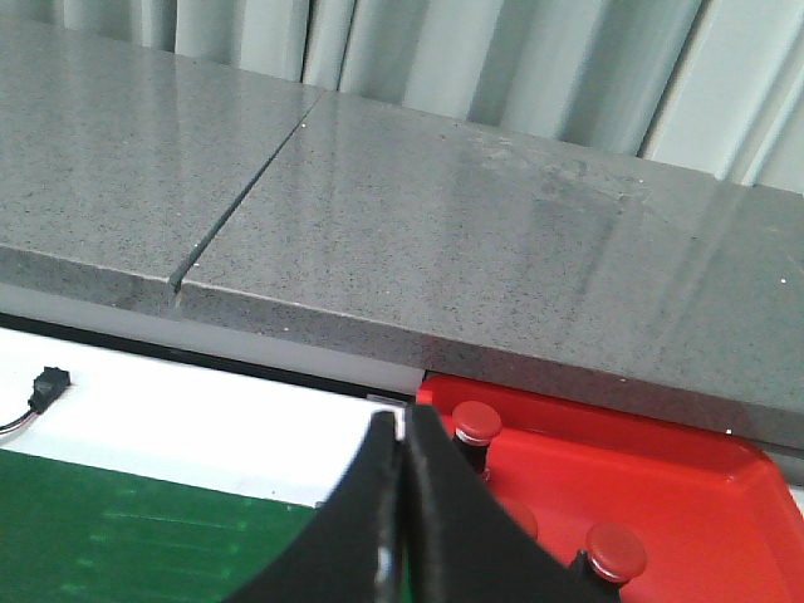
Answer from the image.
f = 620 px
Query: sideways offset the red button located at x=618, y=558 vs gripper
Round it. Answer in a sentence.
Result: Compared with the fingertips, the red button located at x=618, y=558 sits off to the side by 13 cm right.
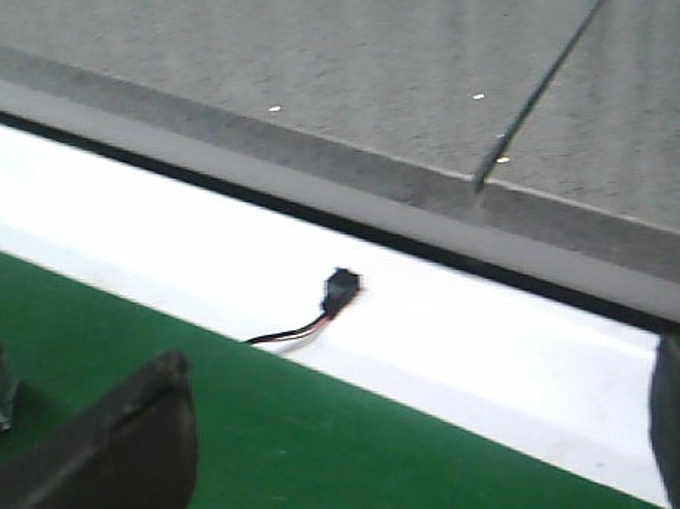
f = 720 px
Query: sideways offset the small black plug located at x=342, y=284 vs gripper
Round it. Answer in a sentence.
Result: Compared with the fingertips, the small black plug located at x=342, y=284 sits off to the side by 6 cm left.
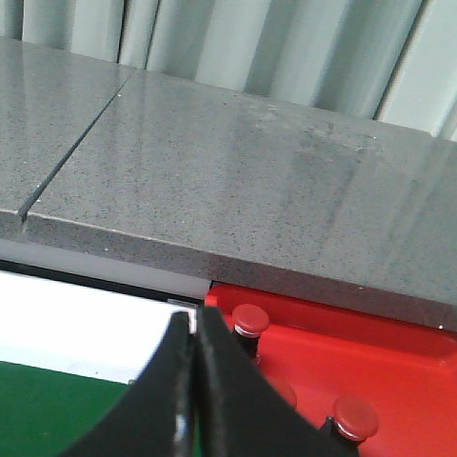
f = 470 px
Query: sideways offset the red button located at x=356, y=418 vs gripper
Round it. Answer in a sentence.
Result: Compared with the fingertips, the red button located at x=356, y=418 sits off to the side by 13 cm right.
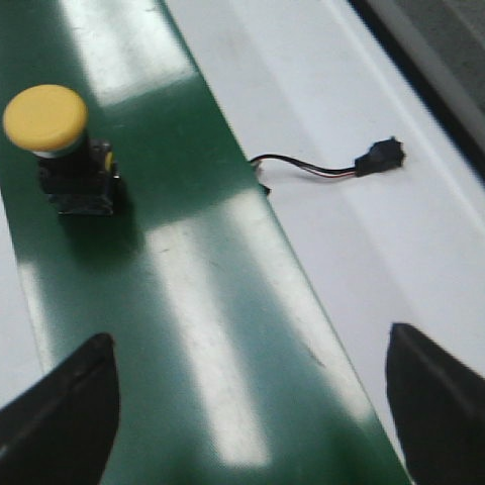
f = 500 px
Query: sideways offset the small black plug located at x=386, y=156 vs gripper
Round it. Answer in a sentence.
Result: Compared with the fingertips, the small black plug located at x=386, y=156 sits off to the side by 10 cm right.
